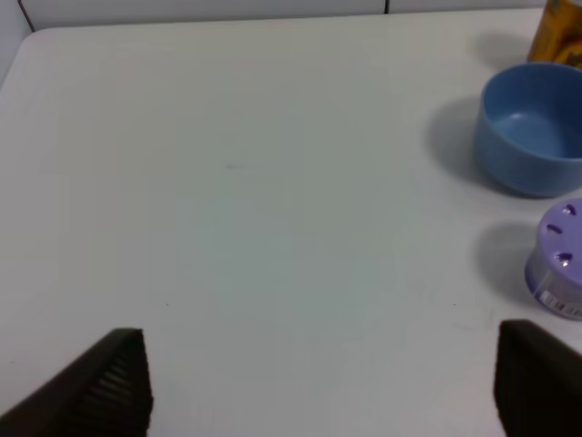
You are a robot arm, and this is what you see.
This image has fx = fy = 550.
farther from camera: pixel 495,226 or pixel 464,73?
pixel 464,73
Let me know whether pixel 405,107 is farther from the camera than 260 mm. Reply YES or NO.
YES
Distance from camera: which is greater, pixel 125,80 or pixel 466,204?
pixel 125,80
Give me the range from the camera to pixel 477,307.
377 mm
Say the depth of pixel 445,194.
442 mm
